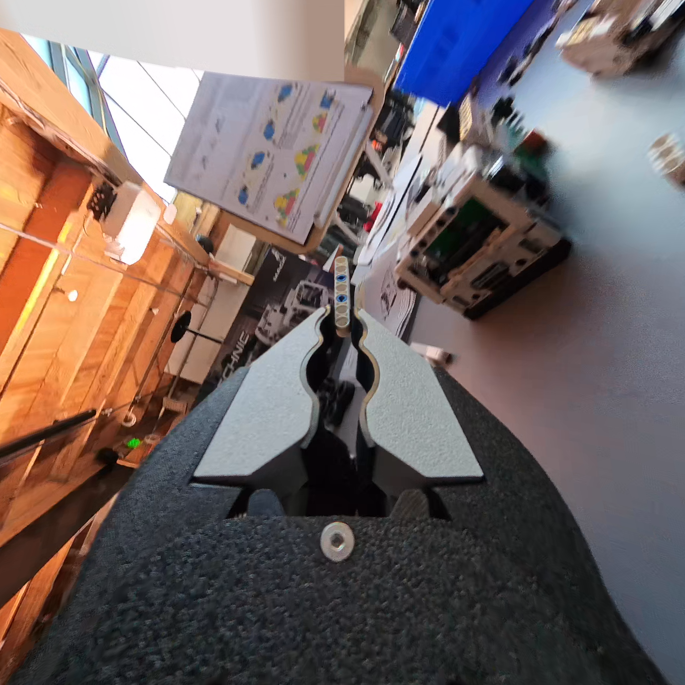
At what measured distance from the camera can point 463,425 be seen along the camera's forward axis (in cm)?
7.6

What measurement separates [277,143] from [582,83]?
0.516 meters

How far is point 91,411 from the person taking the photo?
4.683 m

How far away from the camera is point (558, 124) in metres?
0.198

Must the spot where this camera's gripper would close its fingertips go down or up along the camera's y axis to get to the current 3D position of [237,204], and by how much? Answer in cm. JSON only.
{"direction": "up", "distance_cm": 26.9}

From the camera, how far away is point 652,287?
4.21 inches

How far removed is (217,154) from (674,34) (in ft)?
2.272

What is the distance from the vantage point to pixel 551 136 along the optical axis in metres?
0.199

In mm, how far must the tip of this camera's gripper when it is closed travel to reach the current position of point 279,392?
75

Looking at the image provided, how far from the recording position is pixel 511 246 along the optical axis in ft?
0.501

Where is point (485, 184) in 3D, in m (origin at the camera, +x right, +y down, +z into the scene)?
(0.068, -0.075, 0.137)

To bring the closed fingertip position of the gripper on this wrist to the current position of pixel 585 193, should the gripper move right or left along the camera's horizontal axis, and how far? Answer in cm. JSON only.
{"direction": "right", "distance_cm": 12.9}

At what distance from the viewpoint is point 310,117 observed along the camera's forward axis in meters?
0.537

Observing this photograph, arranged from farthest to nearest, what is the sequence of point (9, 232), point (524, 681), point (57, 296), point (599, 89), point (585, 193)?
1. point (57, 296)
2. point (9, 232)
3. point (599, 89)
4. point (585, 193)
5. point (524, 681)

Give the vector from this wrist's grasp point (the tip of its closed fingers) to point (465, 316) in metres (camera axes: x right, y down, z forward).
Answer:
(0.085, -0.003, 0.046)

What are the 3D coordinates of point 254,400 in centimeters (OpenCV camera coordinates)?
(-2.6, 1.7, 8.3)

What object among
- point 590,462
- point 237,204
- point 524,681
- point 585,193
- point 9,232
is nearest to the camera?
point 524,681

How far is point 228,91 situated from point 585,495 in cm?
84.9

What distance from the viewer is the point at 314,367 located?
0.101 meters

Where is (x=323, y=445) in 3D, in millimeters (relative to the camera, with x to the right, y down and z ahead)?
(-16, 88, 244)

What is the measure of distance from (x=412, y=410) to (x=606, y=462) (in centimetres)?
7.7

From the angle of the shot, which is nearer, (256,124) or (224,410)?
(224,410)

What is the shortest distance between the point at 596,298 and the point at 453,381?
0.089 m

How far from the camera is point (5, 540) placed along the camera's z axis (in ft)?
12.210

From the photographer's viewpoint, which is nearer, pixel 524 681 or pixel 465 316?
pixel 524 681

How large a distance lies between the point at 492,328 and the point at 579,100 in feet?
0.526
